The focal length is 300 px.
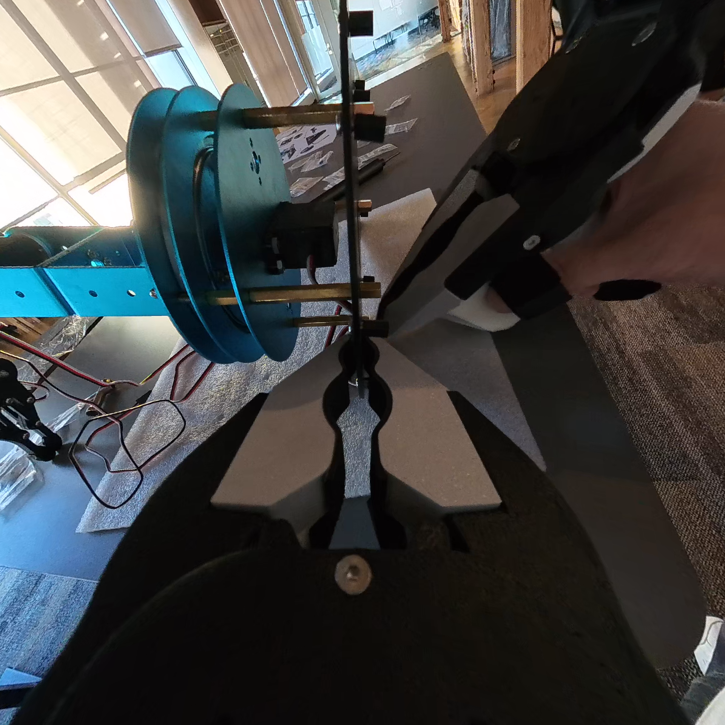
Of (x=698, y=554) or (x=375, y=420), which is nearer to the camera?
(x=375, y=420)

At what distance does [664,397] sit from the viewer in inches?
41.92

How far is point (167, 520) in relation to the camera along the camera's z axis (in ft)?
0.203

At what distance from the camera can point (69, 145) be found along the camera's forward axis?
3250 mm

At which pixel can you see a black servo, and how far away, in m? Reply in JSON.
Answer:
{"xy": [304, 237], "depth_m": 0.120}

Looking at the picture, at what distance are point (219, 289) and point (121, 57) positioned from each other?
20.039ft

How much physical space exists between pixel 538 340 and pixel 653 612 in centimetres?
11.5

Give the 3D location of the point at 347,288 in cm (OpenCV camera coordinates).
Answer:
(-0.6, -2.8, 11.5)

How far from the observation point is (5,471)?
0.914 ft

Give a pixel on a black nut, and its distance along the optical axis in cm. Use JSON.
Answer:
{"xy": [376, 327], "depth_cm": 12.9}

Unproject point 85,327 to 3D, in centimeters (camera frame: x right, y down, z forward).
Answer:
(-42.4, -5.3, 46.7)

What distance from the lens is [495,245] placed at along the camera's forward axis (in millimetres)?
119

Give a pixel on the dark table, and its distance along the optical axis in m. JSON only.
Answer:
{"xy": [443, 98], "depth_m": 0.553}

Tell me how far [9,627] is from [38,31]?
515.6 cm

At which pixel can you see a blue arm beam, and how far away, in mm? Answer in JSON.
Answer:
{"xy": [78, 286], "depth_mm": 139}

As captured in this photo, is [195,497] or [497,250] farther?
[497,250]

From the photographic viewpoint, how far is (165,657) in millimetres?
42

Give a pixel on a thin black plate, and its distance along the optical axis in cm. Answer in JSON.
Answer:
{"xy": [350, 219], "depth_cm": 10.2}

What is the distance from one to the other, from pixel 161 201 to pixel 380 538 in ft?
0.497

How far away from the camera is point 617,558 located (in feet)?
0.340

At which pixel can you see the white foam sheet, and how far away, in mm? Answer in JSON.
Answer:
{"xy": [400, 219], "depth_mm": 311}

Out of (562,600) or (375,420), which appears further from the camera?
(375,420)

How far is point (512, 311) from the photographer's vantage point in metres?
0.159
